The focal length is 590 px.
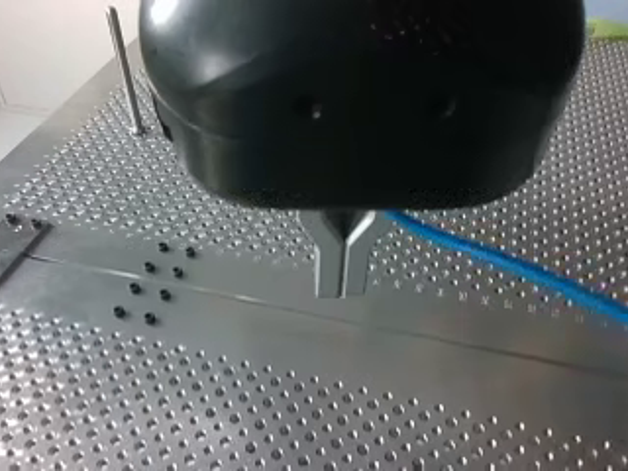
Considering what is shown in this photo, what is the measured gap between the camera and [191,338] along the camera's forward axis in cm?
51.2

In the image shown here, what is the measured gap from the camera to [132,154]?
2.373ft

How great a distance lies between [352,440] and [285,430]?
51mm

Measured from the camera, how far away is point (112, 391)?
47.2 centimetres

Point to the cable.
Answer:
(554,279)

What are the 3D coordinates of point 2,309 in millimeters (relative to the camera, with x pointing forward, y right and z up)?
(536, -283, -67)

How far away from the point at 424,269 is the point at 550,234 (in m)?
0.142

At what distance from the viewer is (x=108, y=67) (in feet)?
2.916

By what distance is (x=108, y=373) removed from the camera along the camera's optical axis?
19.06 inches

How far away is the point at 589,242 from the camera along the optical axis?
60.5 centimetres

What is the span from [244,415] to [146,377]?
0.090 meters

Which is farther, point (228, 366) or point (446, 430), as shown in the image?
point (228, 366)

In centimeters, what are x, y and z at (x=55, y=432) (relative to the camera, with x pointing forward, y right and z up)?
(44.4, -19.6, -15.0)

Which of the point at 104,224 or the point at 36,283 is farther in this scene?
the point at 104,224

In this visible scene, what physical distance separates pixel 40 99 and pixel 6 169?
1484 millimetres

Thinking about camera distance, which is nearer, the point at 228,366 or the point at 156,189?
the point at 228,366

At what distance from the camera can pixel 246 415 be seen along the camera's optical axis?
18.00 inches

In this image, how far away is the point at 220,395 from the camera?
0.474m
